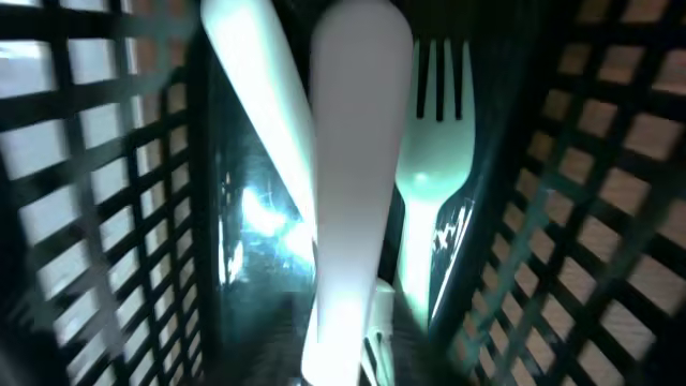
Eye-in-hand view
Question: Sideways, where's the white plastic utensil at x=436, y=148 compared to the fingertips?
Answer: 3.3 cm to the right.

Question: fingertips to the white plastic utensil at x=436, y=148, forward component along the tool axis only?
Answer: Roughly 4.2 cm.

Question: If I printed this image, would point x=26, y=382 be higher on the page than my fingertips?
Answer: No.

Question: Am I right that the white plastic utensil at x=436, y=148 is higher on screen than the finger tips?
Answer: Yes.

